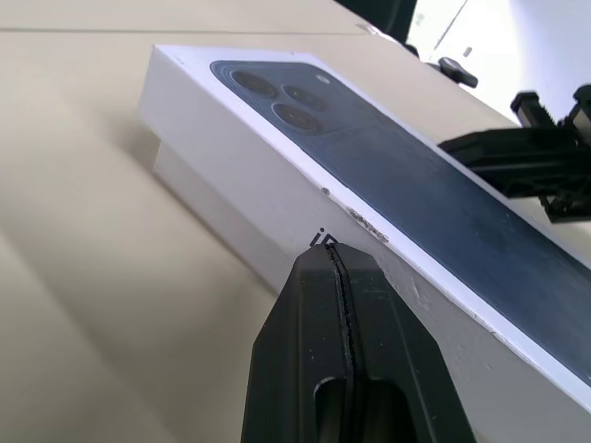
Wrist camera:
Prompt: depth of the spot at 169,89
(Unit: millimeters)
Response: Roughly 120 mm.

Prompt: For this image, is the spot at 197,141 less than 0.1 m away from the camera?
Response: no

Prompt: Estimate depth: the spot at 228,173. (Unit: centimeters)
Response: 11.8 cm or so.

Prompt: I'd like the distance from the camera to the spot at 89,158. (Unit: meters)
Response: Estimated at 0.140 m.

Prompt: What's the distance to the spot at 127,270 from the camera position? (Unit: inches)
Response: The depth is 4.5 in.

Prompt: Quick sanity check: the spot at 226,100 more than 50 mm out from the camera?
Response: yes

